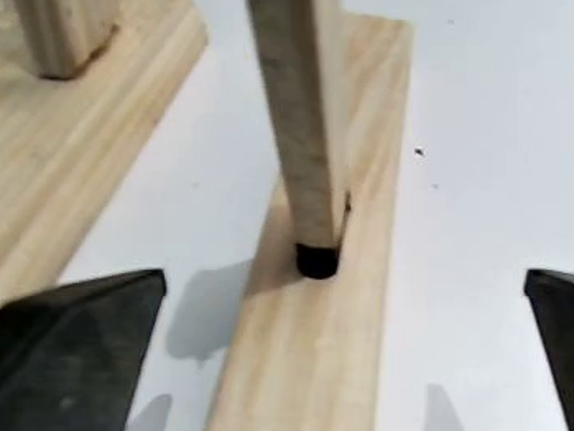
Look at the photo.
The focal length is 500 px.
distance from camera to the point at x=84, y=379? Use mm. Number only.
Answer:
72
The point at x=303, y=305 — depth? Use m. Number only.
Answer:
0.122
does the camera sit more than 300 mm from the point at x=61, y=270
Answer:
Nope
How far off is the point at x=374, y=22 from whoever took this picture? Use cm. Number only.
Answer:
20.0
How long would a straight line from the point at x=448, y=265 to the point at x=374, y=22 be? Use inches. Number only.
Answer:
4.2
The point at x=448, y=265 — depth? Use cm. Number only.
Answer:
14.4
